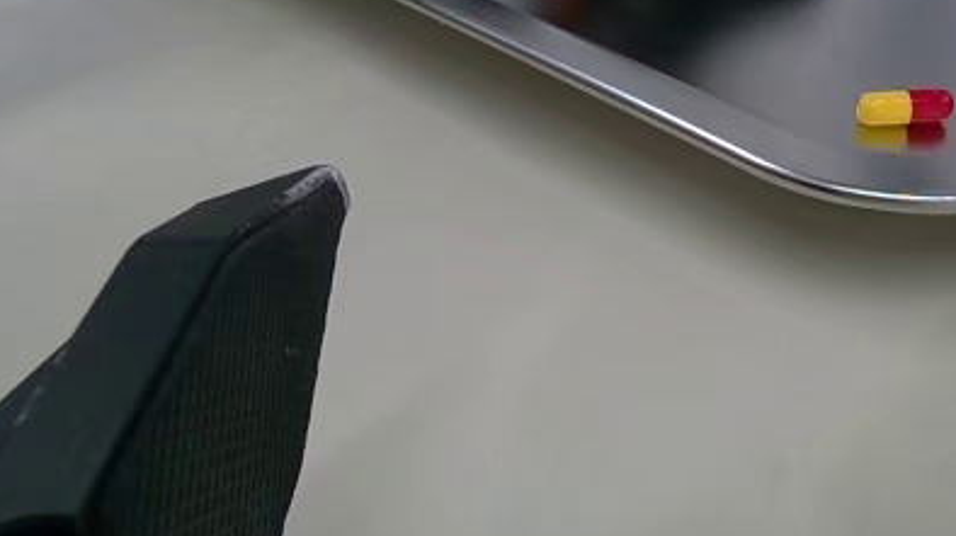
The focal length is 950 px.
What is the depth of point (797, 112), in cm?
20.9
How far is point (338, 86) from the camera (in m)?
0.228
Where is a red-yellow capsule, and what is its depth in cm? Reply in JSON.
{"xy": [881, 107], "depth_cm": 20.1}
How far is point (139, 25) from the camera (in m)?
0.258
